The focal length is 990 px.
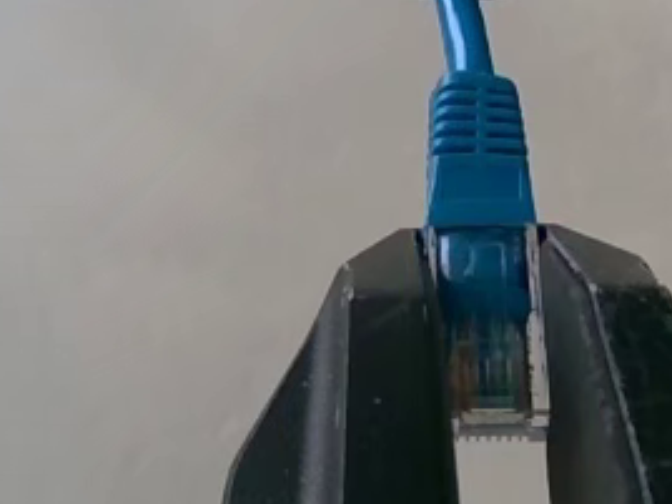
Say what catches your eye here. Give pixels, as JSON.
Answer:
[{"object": "cable", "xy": [457, 21]}]

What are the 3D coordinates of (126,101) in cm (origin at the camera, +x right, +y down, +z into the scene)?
(-4.7, -3.4, 22.6)

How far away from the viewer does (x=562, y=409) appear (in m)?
0.080

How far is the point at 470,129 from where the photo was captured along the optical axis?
0.102 m

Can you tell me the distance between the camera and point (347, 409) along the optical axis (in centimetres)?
6.9

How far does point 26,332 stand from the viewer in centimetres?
17.8

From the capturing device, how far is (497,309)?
0.091m

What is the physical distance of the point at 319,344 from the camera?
7.8 cm

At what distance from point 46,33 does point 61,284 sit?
0.082 meters

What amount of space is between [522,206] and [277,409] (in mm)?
37

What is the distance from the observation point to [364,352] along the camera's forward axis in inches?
2.92

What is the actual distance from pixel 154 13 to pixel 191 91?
1.31 inches

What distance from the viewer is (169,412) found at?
6.67 inches

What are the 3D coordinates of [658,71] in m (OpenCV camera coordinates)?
(0.088, -0.050, 0.265)

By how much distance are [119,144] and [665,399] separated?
0.548 ft
